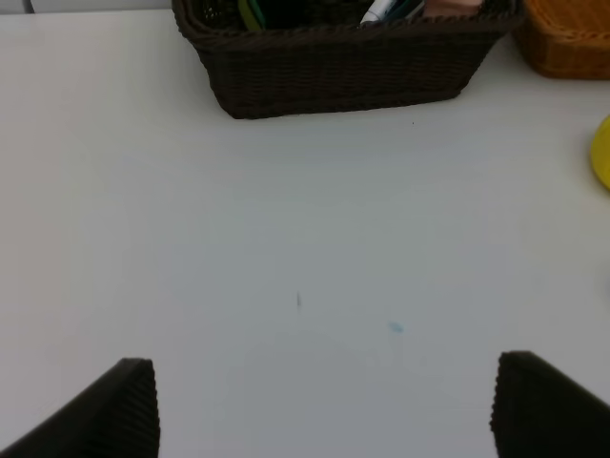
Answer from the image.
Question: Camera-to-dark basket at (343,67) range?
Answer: 50.2cm.

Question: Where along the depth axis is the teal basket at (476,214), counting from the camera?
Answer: No teal basket in this image.

